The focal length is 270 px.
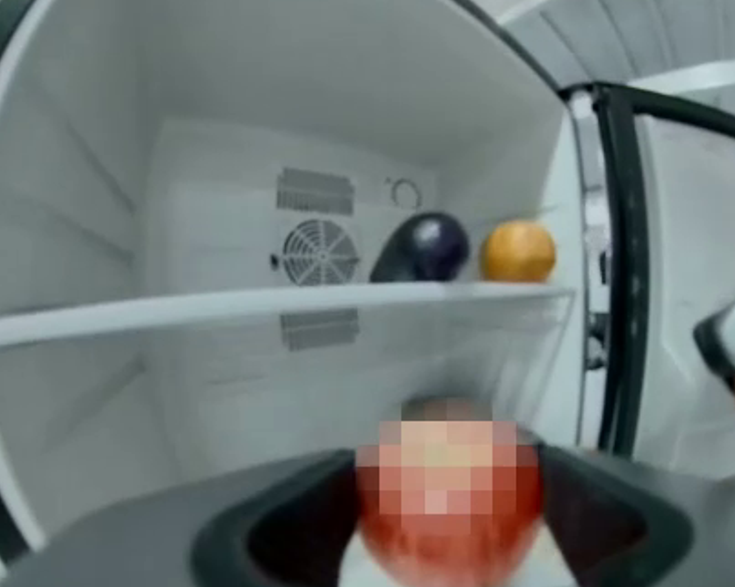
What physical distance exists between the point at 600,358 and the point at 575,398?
1.99 inches

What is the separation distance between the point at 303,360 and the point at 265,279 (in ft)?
0.301

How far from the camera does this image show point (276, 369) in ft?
0.934

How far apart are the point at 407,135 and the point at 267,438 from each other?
367 mm

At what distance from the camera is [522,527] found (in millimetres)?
61

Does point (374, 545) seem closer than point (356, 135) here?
Yes

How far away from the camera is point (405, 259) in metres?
0.136

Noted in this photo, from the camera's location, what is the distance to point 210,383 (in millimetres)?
253

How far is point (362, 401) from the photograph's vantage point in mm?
326

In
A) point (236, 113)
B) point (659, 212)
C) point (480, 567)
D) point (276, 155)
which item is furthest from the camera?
point (276, 155)

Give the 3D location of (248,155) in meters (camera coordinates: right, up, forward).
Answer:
(-0.126, 0.139, 0.274)

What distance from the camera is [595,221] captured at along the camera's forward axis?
0.655 feet

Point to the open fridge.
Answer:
(137,123)

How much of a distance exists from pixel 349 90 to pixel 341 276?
0.186 metres

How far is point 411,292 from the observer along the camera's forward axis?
11.7cm

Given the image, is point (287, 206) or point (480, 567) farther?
point (287, 206)

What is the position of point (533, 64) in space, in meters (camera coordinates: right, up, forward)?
(0.130, 0.211, 0.177)

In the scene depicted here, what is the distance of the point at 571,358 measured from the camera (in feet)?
0.711
